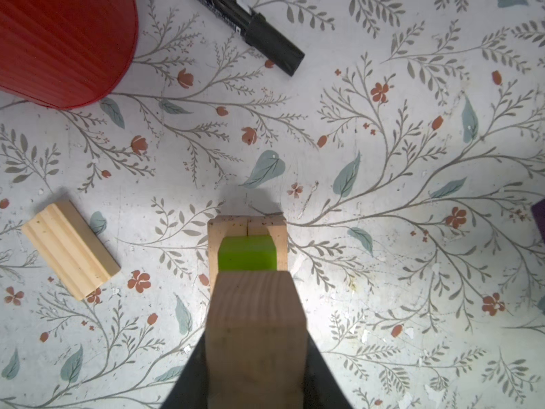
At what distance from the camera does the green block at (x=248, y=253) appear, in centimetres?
Roughly 11.3 cm.

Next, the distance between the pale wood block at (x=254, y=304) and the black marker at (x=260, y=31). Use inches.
Somewhere around 5.8 in.

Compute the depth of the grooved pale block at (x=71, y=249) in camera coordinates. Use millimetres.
About 144 mm from the camera.

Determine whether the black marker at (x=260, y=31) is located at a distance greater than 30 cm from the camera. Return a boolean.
False

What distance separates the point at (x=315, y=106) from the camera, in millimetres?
Close to 166 mm.

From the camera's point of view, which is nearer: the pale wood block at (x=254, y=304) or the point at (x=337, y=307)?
Pretty sure it's the pale wood block at (x=254, y=304).

